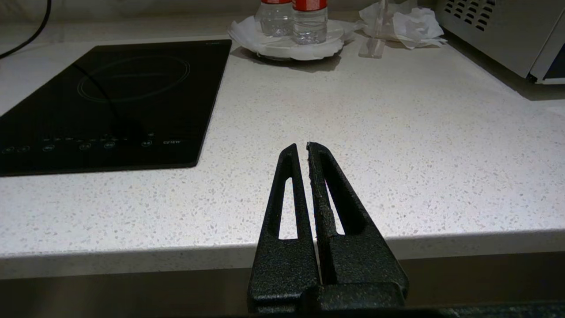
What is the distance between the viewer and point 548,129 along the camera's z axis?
36.5 centimetres

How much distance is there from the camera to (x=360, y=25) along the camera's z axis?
2.139 ft

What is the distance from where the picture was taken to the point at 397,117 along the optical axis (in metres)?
0.394

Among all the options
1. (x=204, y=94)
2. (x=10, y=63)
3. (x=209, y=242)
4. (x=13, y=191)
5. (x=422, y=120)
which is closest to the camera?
(x=209, y=242)

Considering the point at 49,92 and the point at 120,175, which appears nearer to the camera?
the point at 120,175

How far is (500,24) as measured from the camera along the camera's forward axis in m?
0.461

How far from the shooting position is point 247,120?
1.291 ft

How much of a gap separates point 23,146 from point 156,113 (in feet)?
0.531

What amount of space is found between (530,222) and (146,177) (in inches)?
14.98

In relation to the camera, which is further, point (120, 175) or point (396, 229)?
point (120, 175)

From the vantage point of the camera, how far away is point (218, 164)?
32.6cm

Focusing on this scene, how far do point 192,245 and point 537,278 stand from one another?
34.3 centimetres

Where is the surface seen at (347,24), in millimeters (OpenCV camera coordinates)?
(137, -304, 632)

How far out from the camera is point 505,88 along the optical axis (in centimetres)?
45.1

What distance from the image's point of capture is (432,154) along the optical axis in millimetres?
332

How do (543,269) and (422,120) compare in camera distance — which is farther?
(422,120)

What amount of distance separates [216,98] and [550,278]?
1.514 ft

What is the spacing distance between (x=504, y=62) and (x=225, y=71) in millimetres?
469

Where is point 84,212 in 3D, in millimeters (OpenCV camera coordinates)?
(-198, 51, 277)

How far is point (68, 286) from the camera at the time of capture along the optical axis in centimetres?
26.8

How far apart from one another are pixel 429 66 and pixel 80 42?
0.764 m

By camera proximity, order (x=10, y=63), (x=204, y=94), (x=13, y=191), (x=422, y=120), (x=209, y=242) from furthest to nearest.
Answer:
(x=10, y=63), (x=204, y=94), (x=422, y=120), (x=13, y=191), (x=209, y=242)

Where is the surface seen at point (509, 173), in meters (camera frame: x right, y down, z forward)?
(0.241, 0.014, 0.305)
